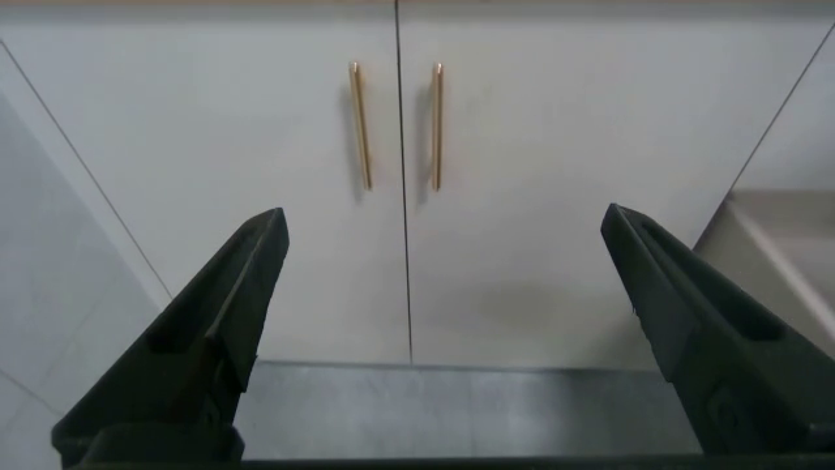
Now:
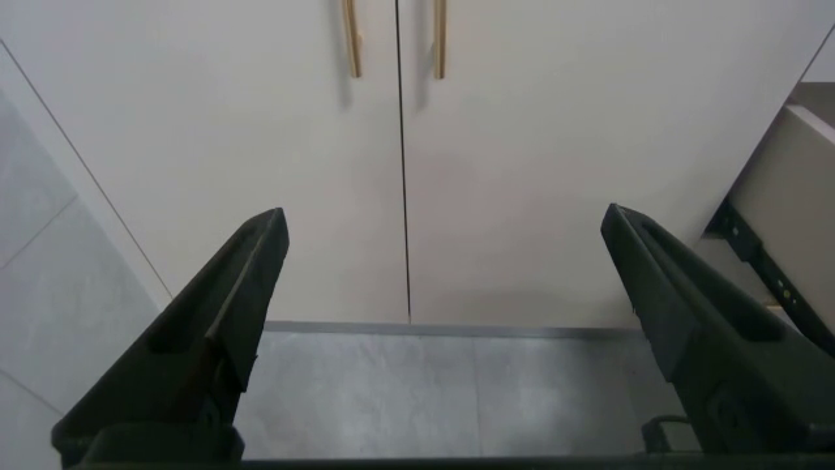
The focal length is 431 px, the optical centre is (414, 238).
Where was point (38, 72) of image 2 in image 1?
[100, 172]
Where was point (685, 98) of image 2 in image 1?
[644, 198]
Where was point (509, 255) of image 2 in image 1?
[499, 311]
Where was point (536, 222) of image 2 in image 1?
[522, 287]
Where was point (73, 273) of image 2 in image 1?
[119, 329]
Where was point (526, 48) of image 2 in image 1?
[510, 163]
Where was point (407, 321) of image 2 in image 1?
[408, 361]
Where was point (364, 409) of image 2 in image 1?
[370, 438]
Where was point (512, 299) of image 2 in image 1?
[501, 345]
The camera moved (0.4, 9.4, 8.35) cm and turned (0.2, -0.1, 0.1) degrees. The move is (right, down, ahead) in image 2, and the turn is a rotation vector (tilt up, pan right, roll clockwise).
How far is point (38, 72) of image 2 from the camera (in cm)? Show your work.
In image 1: (100, 172)
Lens distortion: small
Corrected for the turn = (100, 172) rotated by (-0.2, 0.1, -0.1) degrees = (101, 174)
Shift in y = 174 - 72 = 102 px
Pixels from centre = 174 - 238 = -64 px
Depth = (focal length * move down - pixels from centre * move ahead) / shift = (431 * 9.4 - (-64) * 8.35) / 102 = (4051.4 - (-534.4)) / 102 = 4585.8 / 102 = 45.0 cm
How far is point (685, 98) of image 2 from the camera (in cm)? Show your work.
In image 1: (644, 198)
Lens distortion: small
Corrected for the turn = (644, 198) rotated by (-0.2, 0.1, -0.1) degrees = (645, 199)
Shift in y = 199 - 98 = 101 px
Pixels from centre = 199 - 238 = -39 px
Depth = (focal length * move down - pixels from centre * move ahead) / shift = (431 * 9.4 - (-39) * 8.35) / 101 = (4051.4 - (-325.65)) / 101 = 4377.05 / 101 = 43.3 cm
